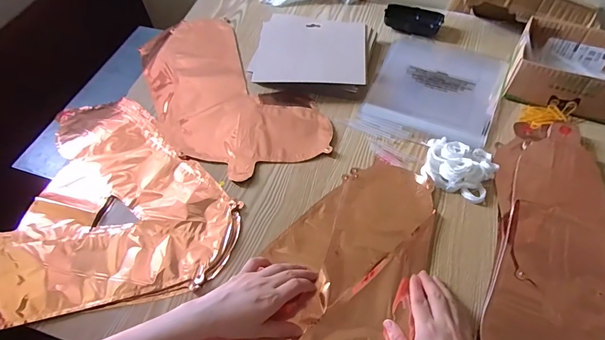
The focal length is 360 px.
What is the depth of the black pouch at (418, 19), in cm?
68.6
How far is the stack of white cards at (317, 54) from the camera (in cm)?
63.8
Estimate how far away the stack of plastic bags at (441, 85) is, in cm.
61.5
